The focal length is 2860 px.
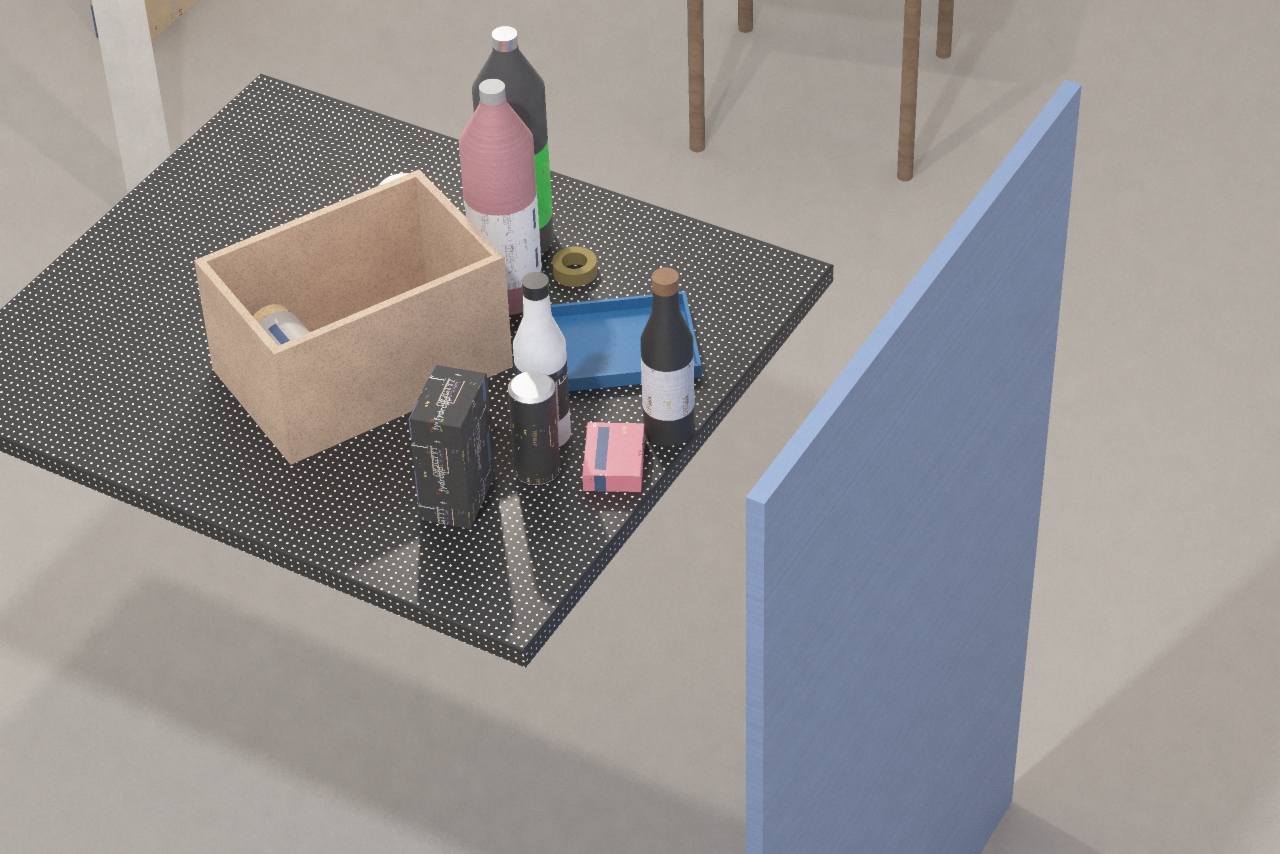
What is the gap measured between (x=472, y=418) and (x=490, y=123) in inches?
15.05

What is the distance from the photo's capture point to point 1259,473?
451.4cm

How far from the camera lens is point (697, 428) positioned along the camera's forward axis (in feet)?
10.952

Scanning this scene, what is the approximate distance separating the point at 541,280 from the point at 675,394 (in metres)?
0.212

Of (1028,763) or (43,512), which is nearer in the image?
(1028,763)

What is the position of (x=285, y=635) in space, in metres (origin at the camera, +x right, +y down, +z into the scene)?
(-0.534, 0.314, 4.312)

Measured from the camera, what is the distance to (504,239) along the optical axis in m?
3.415

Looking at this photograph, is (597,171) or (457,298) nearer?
(457,298)

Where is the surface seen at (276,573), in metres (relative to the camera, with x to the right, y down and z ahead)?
(-0.559, 0.225, 4.408)

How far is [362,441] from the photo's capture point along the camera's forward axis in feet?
10.947

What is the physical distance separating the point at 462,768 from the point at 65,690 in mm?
618

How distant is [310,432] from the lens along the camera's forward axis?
3.299m

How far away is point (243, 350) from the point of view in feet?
10.801

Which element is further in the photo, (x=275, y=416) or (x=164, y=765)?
(x=164, y=765)

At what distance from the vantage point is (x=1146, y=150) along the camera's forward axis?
5.129 m

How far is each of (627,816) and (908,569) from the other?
96.5 centimetres

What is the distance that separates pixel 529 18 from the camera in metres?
5.479

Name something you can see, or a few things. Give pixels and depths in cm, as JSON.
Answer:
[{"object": "bottle", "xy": [502, 185], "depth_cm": 336.0}, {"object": "can", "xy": [534, 427], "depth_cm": 320.9}]
